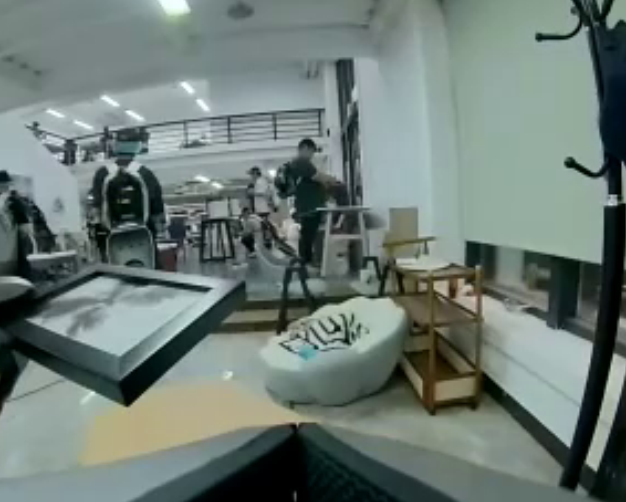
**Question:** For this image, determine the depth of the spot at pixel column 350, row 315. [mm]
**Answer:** 1944 millimetres

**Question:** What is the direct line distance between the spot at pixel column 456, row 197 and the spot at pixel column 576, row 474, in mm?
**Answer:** 1939 millimetres

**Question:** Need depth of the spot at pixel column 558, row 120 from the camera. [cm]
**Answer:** 126.4 centimetres

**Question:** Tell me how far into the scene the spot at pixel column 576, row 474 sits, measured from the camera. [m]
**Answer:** 0.626 metres

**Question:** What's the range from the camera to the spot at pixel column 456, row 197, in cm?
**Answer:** 228.3 centimetres

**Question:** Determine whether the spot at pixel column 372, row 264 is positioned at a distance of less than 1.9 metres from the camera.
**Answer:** no

